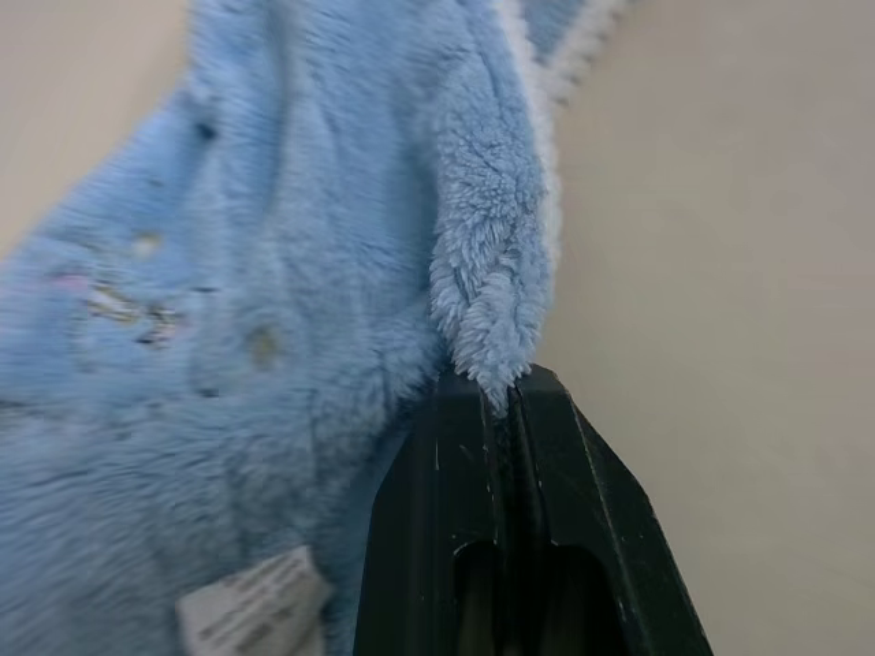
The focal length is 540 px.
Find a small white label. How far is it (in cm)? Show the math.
Pixel: (245, 617)
Endpoints: (178, 601), (326, 601)
Size in pixels = 326 − 178 = 148 px
Real size ≈ 2.1 cm
Depth = focal length × real size / size in pixels = 540 × 2.1 / 148 = 7.7 cm
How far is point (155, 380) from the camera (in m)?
0.098
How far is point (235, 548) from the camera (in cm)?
8.0
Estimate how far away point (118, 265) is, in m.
0.115
